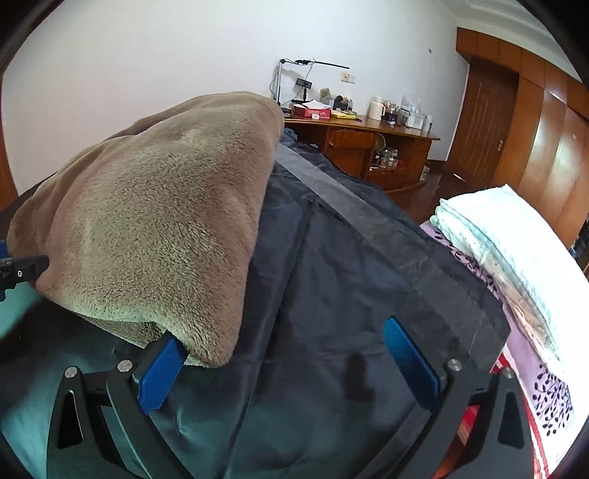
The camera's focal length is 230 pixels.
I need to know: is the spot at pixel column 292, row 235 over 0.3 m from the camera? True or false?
false
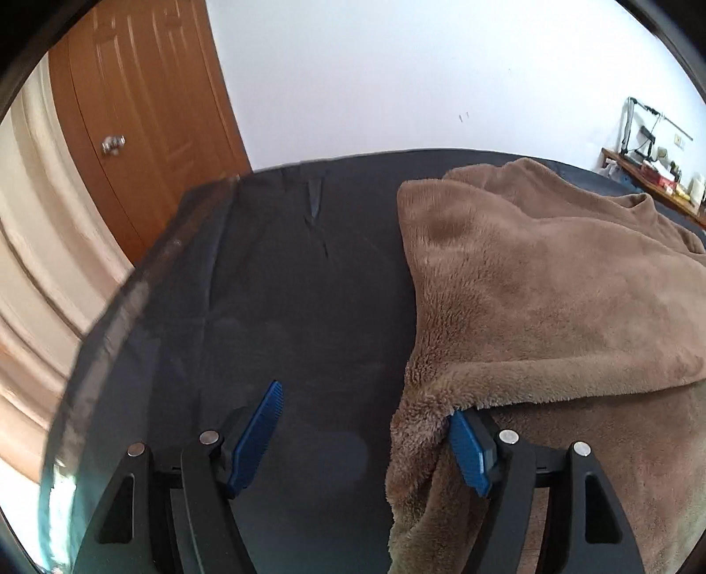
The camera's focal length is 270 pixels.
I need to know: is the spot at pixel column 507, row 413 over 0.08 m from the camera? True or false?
true
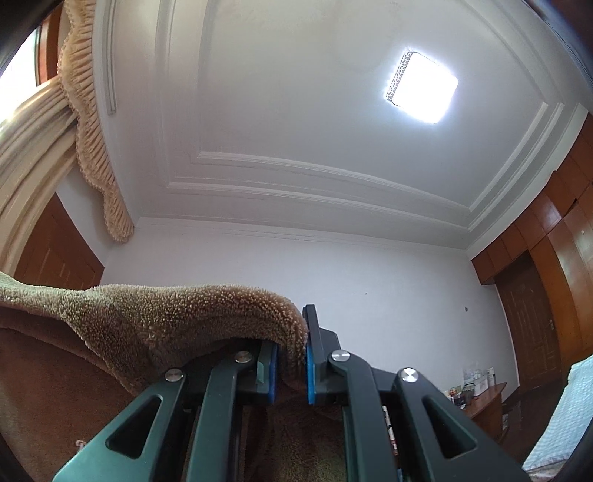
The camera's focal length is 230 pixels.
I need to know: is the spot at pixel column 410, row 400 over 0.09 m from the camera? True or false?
false
